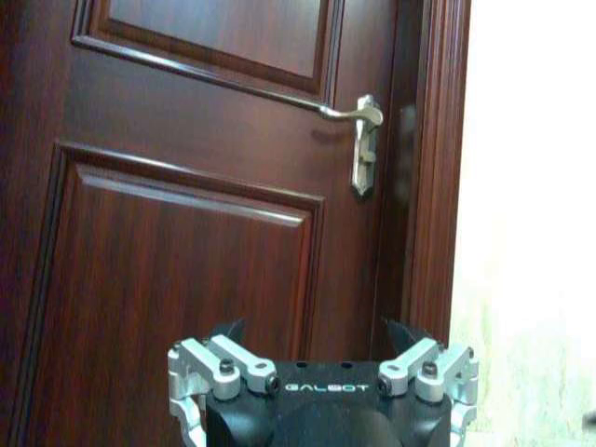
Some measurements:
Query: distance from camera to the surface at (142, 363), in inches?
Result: 19.2in
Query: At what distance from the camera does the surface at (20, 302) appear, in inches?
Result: 18.0in
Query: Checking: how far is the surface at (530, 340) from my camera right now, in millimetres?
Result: 505mm
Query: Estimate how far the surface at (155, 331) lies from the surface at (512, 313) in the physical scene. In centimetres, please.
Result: 58.5cm
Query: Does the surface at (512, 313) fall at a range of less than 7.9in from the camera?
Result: no
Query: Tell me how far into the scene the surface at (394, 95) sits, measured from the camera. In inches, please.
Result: 22.8in
